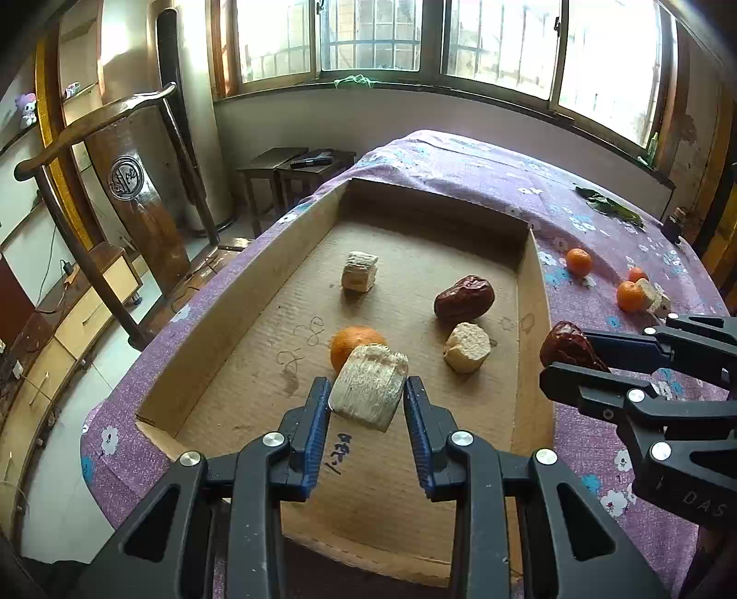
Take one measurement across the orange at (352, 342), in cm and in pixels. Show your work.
Actual size: about 3.0 cm
Edge pixels: (330, 356), (374, 330)
Size in pixels = sqrt((374 - 330)^2 + (356 - 330)^2) = 51 px
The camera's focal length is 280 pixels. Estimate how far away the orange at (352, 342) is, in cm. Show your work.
Distance = focal length * actual size / size in pixels = 280 * 3.0 / 51 = 16.5 cm
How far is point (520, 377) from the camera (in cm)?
17.7
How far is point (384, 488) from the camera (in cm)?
12.9
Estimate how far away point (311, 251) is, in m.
0.258
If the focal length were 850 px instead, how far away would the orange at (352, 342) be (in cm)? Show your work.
Distance = focal length * actual size / size in pixels = 850 * 3.0 / 51 = 50.0 cm
